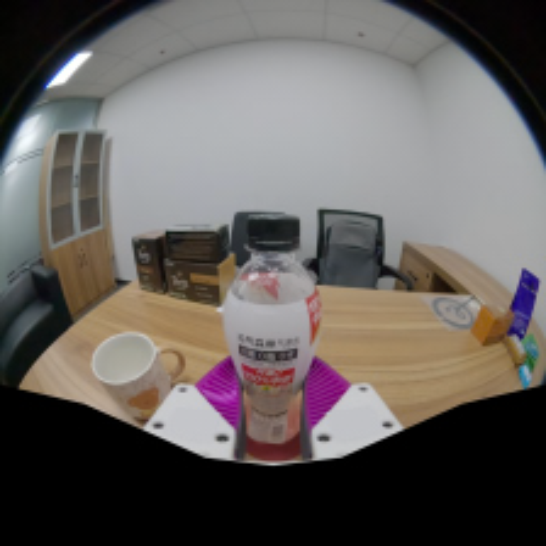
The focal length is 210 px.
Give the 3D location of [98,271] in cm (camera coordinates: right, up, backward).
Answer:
(-188.1, 0.6, -170.5)

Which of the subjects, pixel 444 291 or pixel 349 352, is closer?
pixel 349 352

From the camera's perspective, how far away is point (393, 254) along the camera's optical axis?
61.51 inches

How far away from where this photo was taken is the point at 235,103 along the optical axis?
130.5 cm

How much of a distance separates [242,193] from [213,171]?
1.043 ft

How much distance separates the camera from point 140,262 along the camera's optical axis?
1.547 feet

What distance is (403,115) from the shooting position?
112.2cm

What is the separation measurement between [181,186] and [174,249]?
1.487 m

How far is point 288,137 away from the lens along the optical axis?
1.377 meters

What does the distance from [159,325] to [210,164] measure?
1.534m

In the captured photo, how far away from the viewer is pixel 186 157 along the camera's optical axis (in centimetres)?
151.8

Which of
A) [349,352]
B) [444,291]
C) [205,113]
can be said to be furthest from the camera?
[205,113]

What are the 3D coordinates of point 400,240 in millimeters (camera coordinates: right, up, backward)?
(1046, 264, -1510)

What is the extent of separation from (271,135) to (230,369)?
168.1cm

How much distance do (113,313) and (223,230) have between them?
333mm

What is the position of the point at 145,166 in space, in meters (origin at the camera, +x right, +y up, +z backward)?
(-1.234, 1.013, -1.581)

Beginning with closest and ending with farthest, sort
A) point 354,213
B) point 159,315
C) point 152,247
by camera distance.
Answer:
1. point 159,315
2. point 152,247
3. point 354,213

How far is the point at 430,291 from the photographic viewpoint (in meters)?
0.849

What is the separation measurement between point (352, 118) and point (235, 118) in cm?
92.6

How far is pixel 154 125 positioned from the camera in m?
1.419

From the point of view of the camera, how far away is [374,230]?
1.106 meters

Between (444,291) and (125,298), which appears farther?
(444,291)

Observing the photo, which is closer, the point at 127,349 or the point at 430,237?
the point at 127,349
